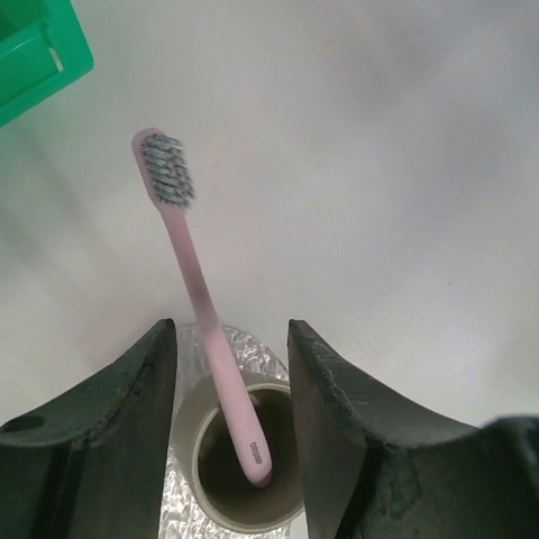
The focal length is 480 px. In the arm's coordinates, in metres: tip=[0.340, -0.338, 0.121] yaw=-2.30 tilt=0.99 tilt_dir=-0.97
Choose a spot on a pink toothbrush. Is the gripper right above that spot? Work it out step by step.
Pink toothbrush: at (191, 259)
Spot straight below the gripper: (211, 325)
Offset right in the picture ≈ -0.012 m
Offset up in the picture ≈ 0.021 m
Picture right, in the arm's axes = (cos(yaw), sin(yaw)) = (cos(-2.30), sin(-2.30)) = (-0.666, -0.746)
Picture up, in the arm's axes = (-sin(yaw), cos(yaw)) = (0.746, -0.666)
Move = offset right × picture right + offset up × picture up = -0.012 × (-0.666, -0.746) + 0.021 × (0.746, -0.666) = (0.024, -0.005) m
Goal = tip + move = (0.340, -0.338) + (0.024, -0.005) = (0.364, -0.343) m
Length of the move = √(0.024² + (-0.005)²) = 0.025 m
Lined up (within 0.02 m)? 0.025 ≥ 0.02, so no
